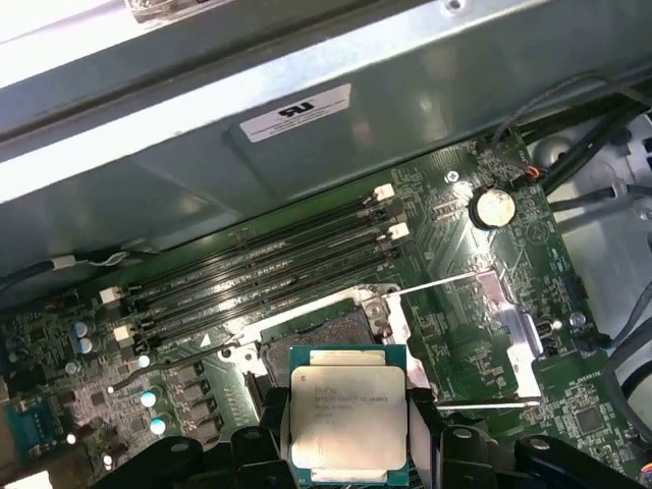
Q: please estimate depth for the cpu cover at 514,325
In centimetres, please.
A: 16.7 cm
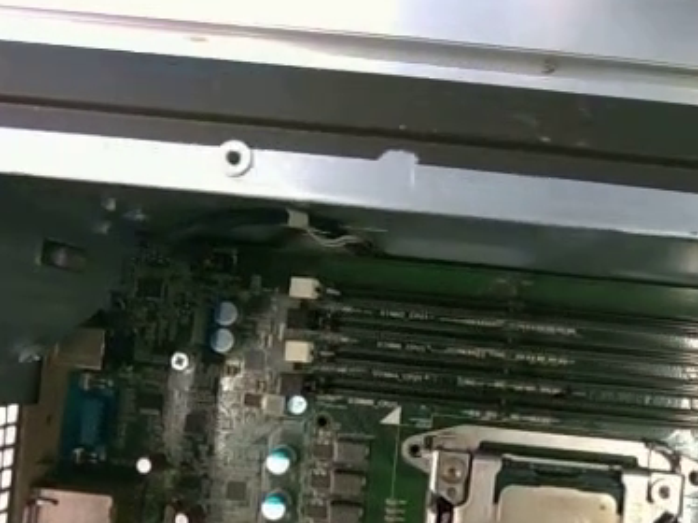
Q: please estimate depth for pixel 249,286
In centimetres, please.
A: 25.4 cm
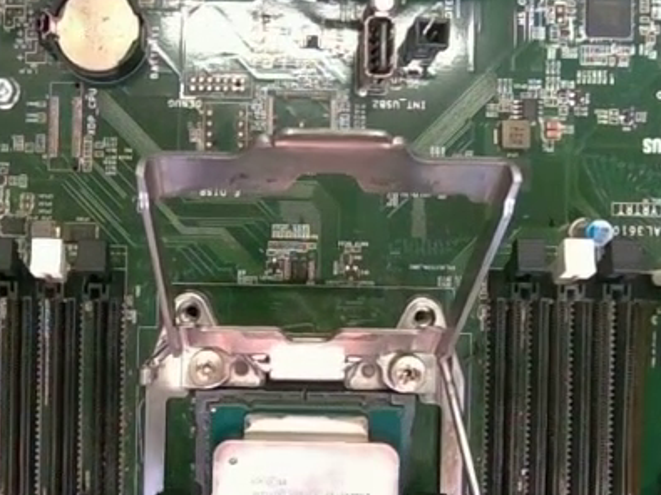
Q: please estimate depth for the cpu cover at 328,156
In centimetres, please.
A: 9.5 cm
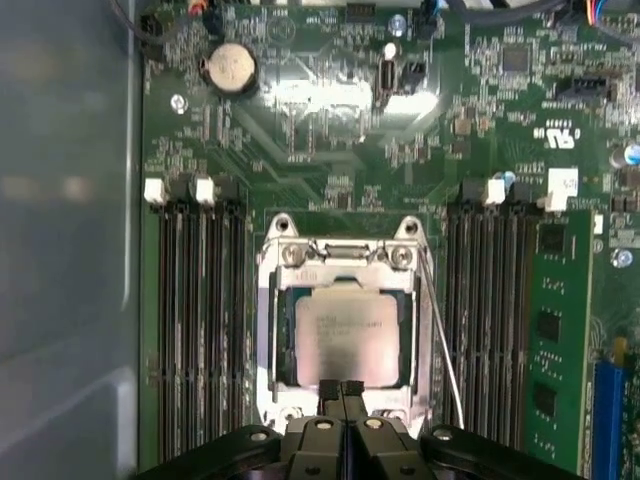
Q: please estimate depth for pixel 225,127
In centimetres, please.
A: 17.2 cm
